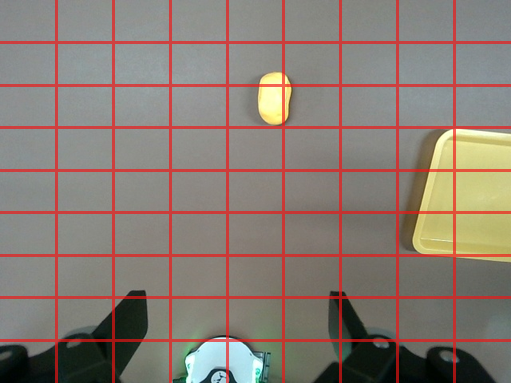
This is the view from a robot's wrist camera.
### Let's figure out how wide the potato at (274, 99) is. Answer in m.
0.058 m

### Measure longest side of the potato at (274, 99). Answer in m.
0.091 m

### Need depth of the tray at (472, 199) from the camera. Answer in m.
0.639 m

